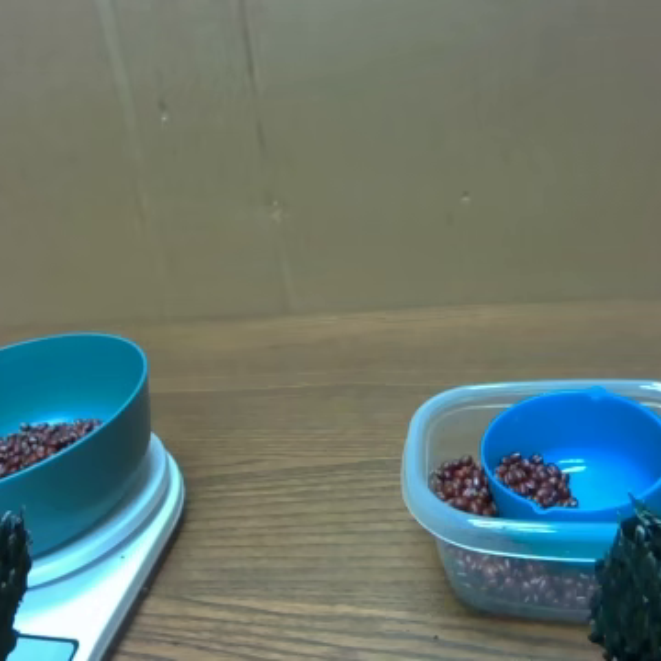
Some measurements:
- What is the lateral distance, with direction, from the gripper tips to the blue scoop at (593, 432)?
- Should be 5.7 in to the right.
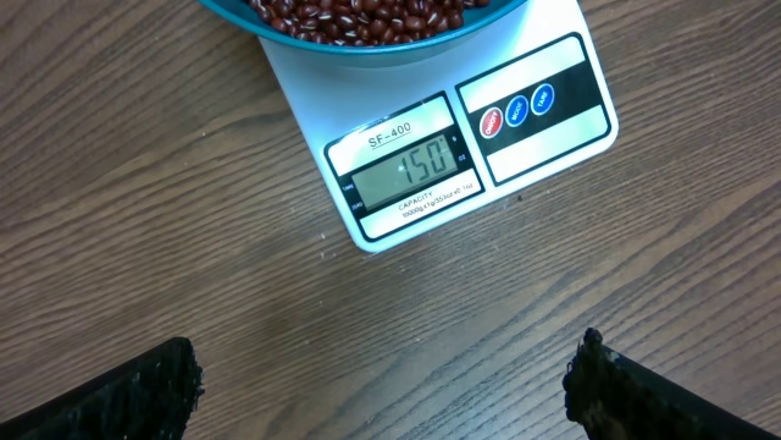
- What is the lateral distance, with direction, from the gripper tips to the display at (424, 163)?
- Should be 0.7 in to the right.
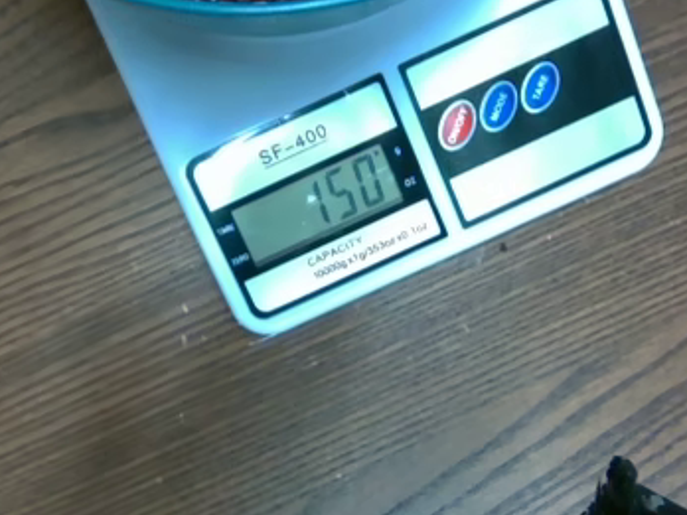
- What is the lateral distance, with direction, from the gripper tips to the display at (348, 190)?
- Should be 0.7 in to the right.
